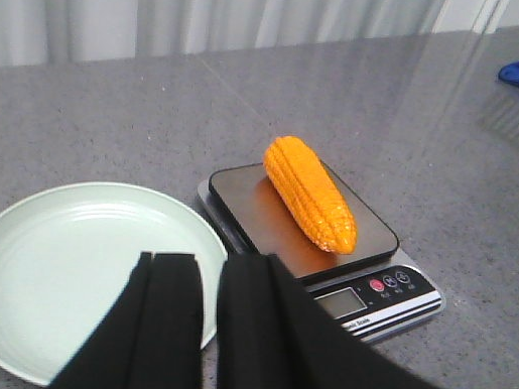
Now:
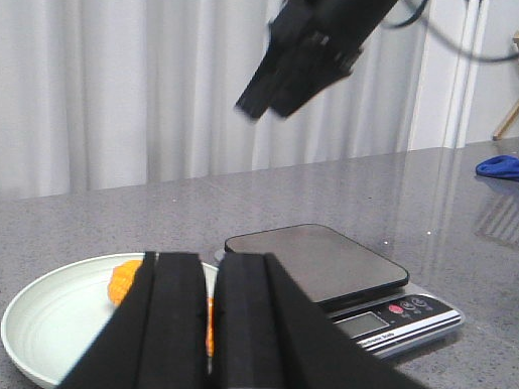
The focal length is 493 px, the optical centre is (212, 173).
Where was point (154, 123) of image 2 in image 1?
out of view
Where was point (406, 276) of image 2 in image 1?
[396, 246]
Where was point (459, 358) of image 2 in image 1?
[429, 343]
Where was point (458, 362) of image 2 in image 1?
[427, 348]
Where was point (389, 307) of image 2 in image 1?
[370, 282]
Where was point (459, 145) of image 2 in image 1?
[489, 30]
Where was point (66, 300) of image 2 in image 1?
[33, 235]
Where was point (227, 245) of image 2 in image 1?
[212, 182]
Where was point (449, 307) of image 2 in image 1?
[432, 287]
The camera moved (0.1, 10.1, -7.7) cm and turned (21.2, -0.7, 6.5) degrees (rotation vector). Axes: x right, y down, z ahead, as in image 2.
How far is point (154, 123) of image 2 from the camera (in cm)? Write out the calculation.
In image 1: out of view, so can't triangulate
Estimated depth ≈ 80.6 cm
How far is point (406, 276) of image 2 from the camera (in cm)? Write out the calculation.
In image 1: (396, 246)
Lens distortion: small
With the camera's turn undone = (396, 246) rotated by (-21.2, 0.7, -6.5) degrees = (446, 427)
Parallax in y = 427 - 276 = 151 px
Pixels from centre = 427 - 173 = 254 px
Depth = (focal length * move down - pixels from centre * move ahead) / parallax = (493 * 10.1 - 254 * (-7.7)) / 151 = (4979.3 - (-1955.8)) / 151 = 6935.1 / 151 = 45.9 cm
